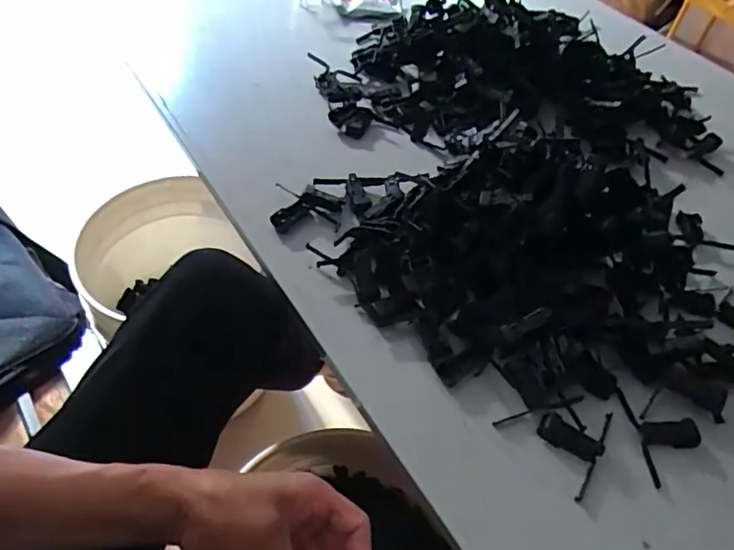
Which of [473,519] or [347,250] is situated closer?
[473,519]

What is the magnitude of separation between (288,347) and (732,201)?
53.9 centimetres

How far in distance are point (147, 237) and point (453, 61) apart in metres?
0.590

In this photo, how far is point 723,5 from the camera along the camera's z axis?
70.77 inches

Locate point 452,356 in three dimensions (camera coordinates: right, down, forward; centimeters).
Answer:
(7.4, 7.1, 50.4)

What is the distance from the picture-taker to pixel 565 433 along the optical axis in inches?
18.31

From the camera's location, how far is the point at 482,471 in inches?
17.49

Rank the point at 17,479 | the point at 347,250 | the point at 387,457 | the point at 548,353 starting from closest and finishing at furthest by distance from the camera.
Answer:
the point at 17,479, the point at 548,353, the point at 347,250, the point at 387,457

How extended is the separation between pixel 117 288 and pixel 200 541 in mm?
753

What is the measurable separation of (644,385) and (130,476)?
417mm

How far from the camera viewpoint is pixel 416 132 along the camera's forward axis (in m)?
0.725

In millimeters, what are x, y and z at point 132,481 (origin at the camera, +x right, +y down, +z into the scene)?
(-147, 129, 346)

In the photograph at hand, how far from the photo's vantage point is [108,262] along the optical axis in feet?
3.195

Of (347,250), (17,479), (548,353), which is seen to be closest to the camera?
(17,479)

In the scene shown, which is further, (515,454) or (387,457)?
(387,457)

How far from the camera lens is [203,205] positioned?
3.219 feet

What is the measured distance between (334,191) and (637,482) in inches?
15.24

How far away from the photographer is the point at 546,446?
0.464m

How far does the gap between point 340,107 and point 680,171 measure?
0.431 meters

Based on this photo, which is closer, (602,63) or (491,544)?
(491,544)

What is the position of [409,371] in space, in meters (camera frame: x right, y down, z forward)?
(0.036, 0.084, 0.499)

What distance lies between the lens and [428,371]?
1.632ft

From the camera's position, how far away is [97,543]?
0.350 metres
